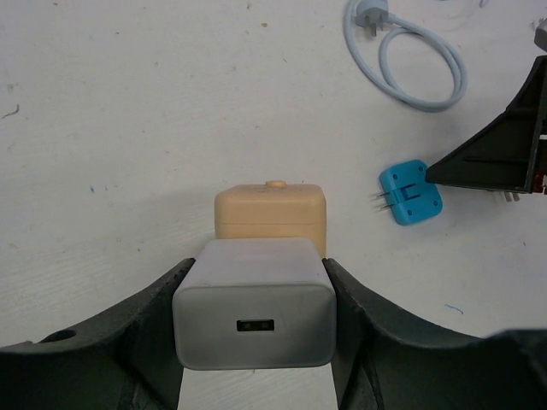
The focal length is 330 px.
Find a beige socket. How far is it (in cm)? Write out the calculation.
Location: (272, 209)
Edge pixels: (214, 209), (326, 221)
Span in pixels = √((326 − 214)² + (221 − 209)²) = 113 px
Real span ≈ 5.5 cm
Distance = focal length × real span ÷ span in pixels = 330 × 5.5 ÷ 113 = 16.1 cm
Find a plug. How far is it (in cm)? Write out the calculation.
Location: (373, 16)
Edge pixels: (355, 18), (387, 18)
Span in pixels = 387 − 355 = 32 px
Real span ≈ 3.7 cm
Distance = focal length × real span ÷ span in pixels = 330 × 3.7 ÷ 32 = 38.2 cm
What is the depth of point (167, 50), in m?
0.323
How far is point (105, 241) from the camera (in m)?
0.269
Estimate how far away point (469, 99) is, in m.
0.427
